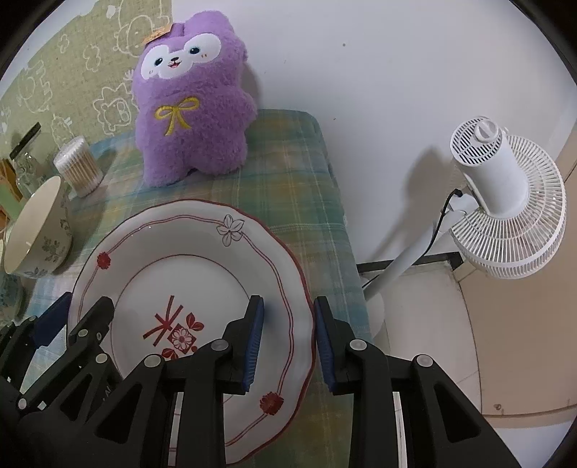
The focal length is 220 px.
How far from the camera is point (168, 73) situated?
0.460ft

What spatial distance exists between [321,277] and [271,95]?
0.917 feet

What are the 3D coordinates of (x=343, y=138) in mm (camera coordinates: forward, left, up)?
(356, -102, 195)

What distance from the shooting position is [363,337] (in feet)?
0.45

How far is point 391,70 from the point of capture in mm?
234

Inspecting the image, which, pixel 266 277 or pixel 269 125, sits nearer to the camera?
pixel 266 277

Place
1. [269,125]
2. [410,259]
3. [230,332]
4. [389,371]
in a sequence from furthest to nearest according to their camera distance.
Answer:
1. [410,259]
2. [269,125]
3. [230,332]
4. [389,371]

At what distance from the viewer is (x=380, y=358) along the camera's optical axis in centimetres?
6.8

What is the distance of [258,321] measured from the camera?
100mm

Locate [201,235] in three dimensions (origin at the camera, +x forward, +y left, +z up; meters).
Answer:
(0.147, 0.060, 0.008)

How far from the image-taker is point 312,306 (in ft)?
0.38

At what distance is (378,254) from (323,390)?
2.461 ft

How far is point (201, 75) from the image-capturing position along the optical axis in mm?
149

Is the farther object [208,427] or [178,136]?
[178,136]

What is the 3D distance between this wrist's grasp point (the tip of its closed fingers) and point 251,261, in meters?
0.04

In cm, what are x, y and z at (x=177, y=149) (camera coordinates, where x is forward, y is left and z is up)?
(17.8, 10.3, 9.2)

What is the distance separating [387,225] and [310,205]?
51.5 centimetres

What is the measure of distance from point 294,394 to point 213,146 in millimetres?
204

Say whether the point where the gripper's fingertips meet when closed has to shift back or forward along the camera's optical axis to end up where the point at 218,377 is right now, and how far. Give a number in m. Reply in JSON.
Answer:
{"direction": "back", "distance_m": 0.065}

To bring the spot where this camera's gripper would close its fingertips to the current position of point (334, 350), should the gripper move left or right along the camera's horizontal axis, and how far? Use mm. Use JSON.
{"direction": "right", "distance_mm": 17}

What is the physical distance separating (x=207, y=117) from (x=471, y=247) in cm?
42.9

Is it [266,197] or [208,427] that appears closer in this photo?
[208,427]

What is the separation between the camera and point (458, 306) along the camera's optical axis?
0.84 metres

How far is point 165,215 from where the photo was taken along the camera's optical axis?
14.4 centimetres

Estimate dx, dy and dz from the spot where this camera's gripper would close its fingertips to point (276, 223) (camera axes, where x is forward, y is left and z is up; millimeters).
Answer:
(55, 9, 56)

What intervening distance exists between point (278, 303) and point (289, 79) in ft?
1.00

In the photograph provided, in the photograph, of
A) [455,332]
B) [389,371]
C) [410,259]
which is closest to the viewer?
[389,371]
